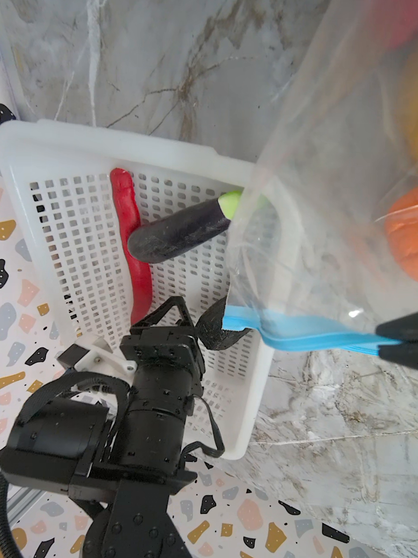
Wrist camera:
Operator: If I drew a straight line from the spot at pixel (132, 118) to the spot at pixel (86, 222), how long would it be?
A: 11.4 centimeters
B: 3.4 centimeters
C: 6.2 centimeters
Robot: A
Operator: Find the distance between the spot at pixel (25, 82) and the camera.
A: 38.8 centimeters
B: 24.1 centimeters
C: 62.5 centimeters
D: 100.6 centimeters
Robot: A
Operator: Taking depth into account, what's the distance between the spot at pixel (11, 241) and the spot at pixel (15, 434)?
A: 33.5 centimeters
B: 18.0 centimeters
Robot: A
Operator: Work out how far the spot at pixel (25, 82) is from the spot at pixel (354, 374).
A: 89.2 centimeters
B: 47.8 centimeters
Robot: B
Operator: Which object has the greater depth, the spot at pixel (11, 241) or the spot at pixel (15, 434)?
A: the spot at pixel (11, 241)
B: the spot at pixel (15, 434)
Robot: A
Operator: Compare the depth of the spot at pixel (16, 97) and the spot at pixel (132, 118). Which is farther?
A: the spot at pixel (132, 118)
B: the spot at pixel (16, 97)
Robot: B
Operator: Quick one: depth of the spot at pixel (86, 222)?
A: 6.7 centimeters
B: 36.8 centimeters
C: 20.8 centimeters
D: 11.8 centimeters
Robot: B
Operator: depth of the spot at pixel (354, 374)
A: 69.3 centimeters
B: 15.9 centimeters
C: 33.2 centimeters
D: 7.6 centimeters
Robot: C
